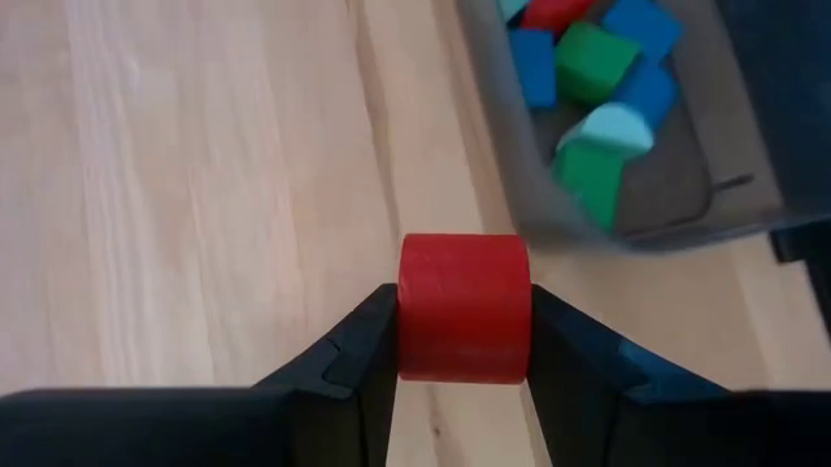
Input: Someone sees this photo reflected in a mirror. Which half, right or left, should they look at to find the green block at (595, 53)?
Output: left
Input: Suppose both were swapped for identical balls at the same spots. Which ball would appear larger, the blue block at (533, 43) or the red block at (462, 273)?
Output: the red block
Input: If the red block at (462, 273) were moved slightly rightward in the frame, would it get farther from the green block at (595, 53) in the image?
Output: no
Input: Reading the photo as a north-up map, which of the red block at (462, 273) or the blue block at (533, 43) would you reach first when walking in from its northern edge?
Output: the blue block
Input: Does the blue block at (533, 43) fall short of being as far from the camera as the red block at (462, 273)?
Output: no
